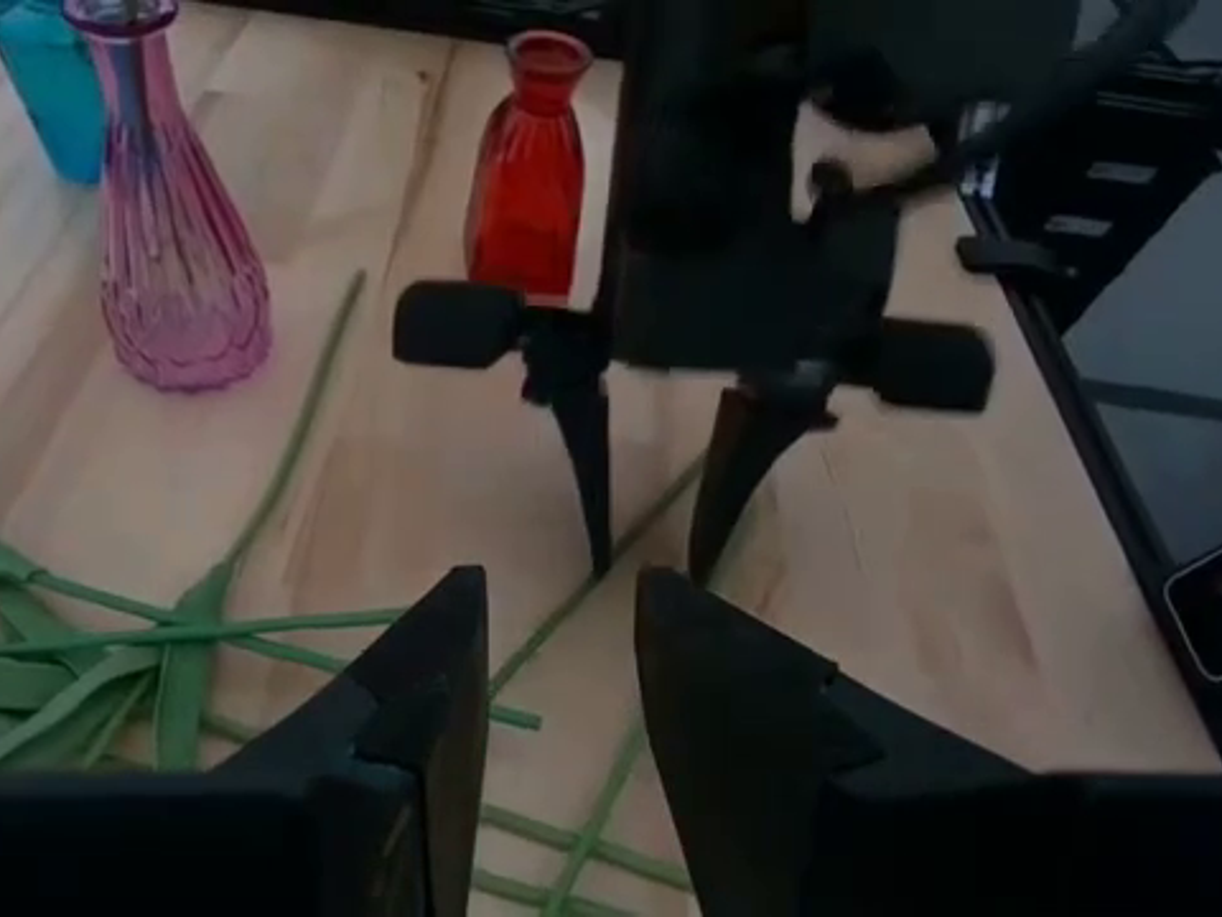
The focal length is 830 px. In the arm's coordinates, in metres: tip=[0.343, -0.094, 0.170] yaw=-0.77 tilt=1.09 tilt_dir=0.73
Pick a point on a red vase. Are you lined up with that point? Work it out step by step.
Red vase: at (533, 177)
Where the gripper would land if it went straight down: below the picture
Offset right in the picture ≈ 0.020 m
Offset up in the picture ≈ 0.285 m
Picture right, in the arm's axes = (cos(yaw), sin(yaw)) = (cos(-0.77), sin(-0.77)) = (0.718, -0.696)
Picture up, in the arm's axes = (-sin(yaw), cos(yaw)) = (0.696, 0.718)
Move = offset right × picture right + offset up × picture up = 0.020 × (0.718, -0.696) + 0.285 × (0.696, 0.718) = (0.213, 0.191) m
Goal = tip + move = (0.343, -0.094) + (0.213, 0.191) = (0.556, 0.097) m
Distance to move = √(0.213² + 0.191²) = 0.286 m
Lined up (within 0.02 m)? 0.286 ≥ 0.02, so no
